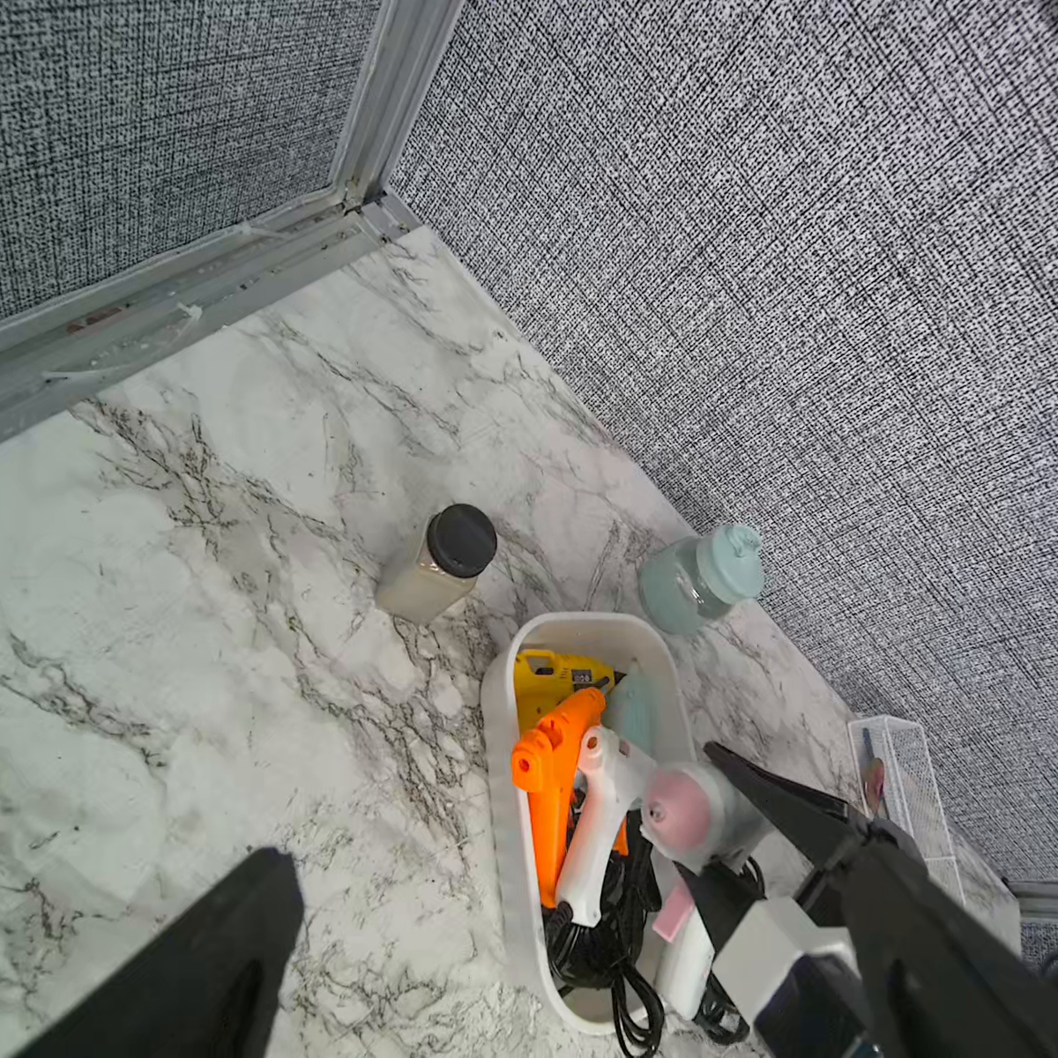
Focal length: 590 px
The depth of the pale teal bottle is 52.6 cm.
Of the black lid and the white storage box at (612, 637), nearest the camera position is the black lid.
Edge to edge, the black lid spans 4.1 cm.
